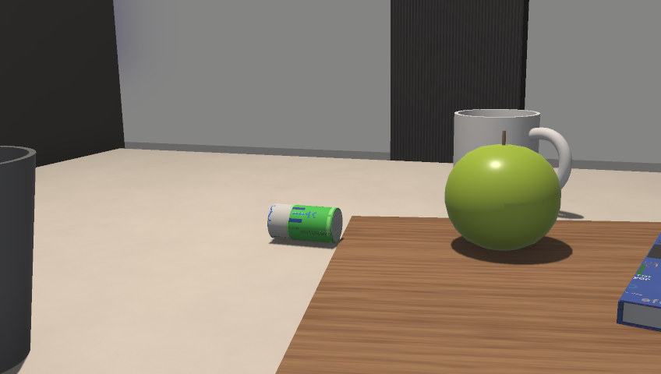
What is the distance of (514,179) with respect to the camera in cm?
43.6

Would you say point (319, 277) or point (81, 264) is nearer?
point (319, 277)

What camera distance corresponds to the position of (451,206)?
46.2 centimetres

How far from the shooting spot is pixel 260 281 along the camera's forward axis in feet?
1.383

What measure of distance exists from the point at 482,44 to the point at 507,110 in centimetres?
127.5

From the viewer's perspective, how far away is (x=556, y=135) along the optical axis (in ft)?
1.794

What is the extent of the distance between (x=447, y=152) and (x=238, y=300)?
5.205 ft

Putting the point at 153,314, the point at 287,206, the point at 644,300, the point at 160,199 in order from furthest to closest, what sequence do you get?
the point at 160,199 → the point at 287,206 → the point at 153,314 → the point at 644,300

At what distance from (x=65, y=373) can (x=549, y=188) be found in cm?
30.7

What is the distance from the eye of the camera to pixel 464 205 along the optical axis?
0.450 m

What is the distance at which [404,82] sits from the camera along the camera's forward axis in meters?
1.927

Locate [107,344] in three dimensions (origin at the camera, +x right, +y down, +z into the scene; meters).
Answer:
(-0.110, 0.078, 0.336)

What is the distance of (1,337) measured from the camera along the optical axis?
0.304 metres

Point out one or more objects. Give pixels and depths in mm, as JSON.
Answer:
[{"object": "battery", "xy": [305, 223], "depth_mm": 489}]

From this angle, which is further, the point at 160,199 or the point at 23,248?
the point at 160,199

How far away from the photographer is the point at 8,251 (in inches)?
11.73

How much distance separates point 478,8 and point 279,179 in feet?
4.115

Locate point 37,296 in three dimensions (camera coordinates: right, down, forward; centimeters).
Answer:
(-17.4, 6.5, 40.3)
